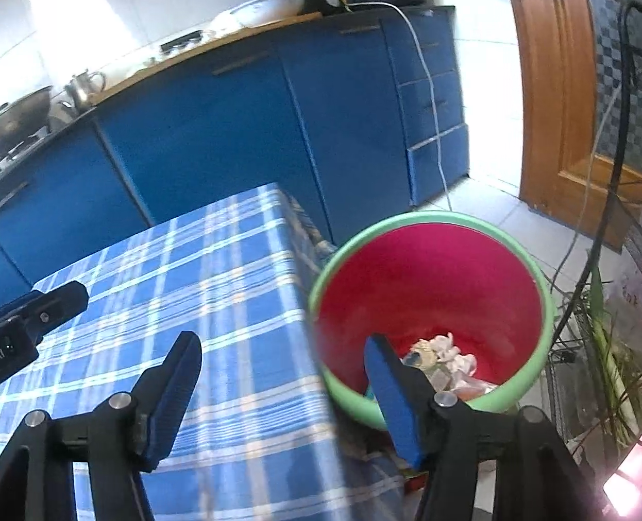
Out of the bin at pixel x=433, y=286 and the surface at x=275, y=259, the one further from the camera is the bin at pixel x=433, y=286.
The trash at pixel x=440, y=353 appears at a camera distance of 440 millimeters.
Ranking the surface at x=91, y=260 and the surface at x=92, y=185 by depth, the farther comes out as the surface at x=92, y=185.
